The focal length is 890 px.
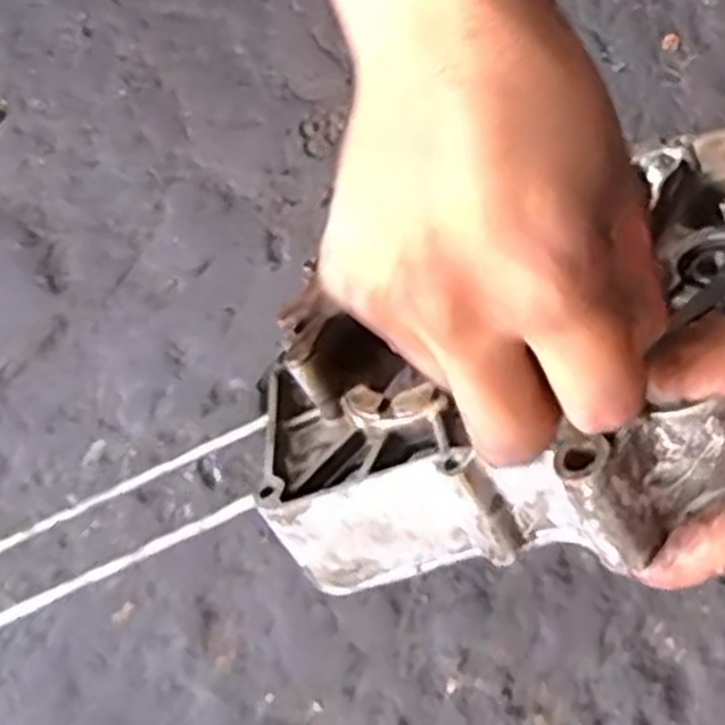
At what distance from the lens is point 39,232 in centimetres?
49.1

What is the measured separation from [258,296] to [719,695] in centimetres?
29.3

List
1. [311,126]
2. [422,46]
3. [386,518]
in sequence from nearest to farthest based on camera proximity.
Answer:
1. [422,46]
2. [386,518]
3. [311,126]

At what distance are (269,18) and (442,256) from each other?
1.083 feet

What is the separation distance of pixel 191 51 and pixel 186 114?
3.6cm

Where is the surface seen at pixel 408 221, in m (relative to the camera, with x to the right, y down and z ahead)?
(0.011, -0.034, 0.210)

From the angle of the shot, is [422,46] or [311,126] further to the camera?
[311,126]

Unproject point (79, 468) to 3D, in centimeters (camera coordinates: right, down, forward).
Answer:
(-13.7, 4.6, 48.8)

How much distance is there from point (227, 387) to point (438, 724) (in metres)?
0.188

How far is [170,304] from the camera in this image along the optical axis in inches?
18.95

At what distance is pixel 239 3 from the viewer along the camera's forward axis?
1.566 feet

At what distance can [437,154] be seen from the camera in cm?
20.7

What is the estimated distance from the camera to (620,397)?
0.214 m

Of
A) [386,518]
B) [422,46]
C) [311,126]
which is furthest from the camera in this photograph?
[311,126]

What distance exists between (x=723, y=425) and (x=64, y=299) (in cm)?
35.0

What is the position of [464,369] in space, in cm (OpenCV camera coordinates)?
(2.5, 0.0, 21.2)

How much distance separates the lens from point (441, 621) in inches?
17.91

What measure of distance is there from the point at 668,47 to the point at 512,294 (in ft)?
1.031

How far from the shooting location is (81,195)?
1.604 ft

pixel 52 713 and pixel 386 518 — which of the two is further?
pixel 52 713

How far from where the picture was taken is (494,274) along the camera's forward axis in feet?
0.640

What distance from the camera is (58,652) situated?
48.1 cm
